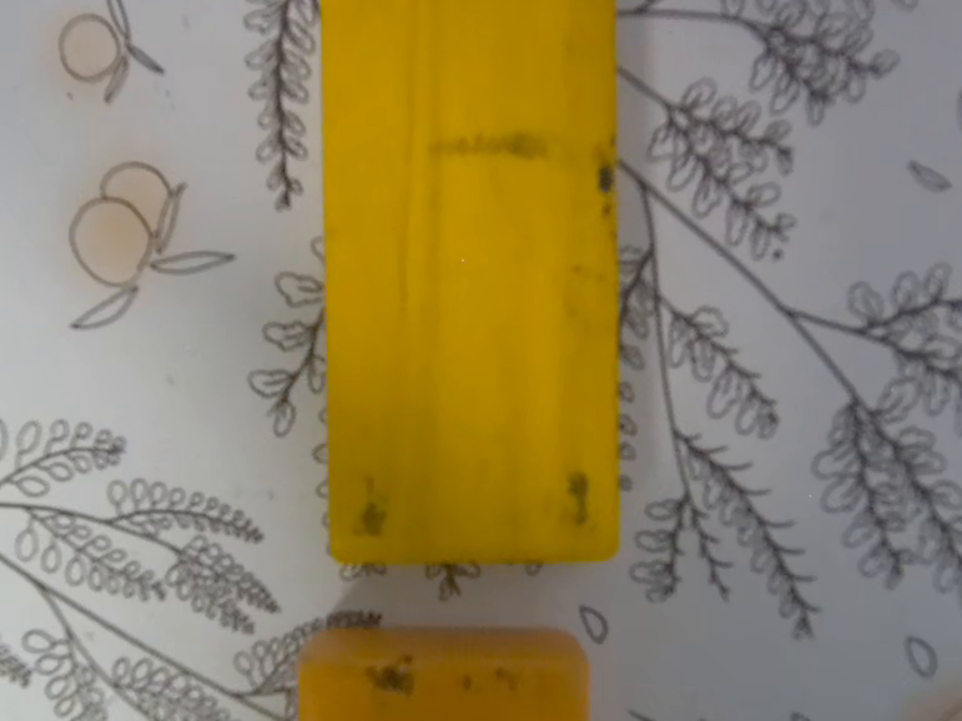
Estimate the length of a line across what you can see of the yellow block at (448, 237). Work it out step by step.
Actual size ≈ 2.9 cm
Edge pixels: (324, 239), (617, 235)
Size in pixels = √((617 − 324)² + (239 − 235)²) = 293 px
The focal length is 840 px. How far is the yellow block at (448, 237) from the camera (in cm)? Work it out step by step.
Depth = focal length × actual size ÷ size in pixels = 840 × 2.9 ÷ 293 = 8.3 cm
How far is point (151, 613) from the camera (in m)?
0.100
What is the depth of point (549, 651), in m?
0.085
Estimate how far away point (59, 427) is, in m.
0.099
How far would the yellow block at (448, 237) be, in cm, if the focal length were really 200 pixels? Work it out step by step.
Depth = focal length × actual size ÷ size in pixels = 200 × 2.9 ÷ 293 = 2.0 cm
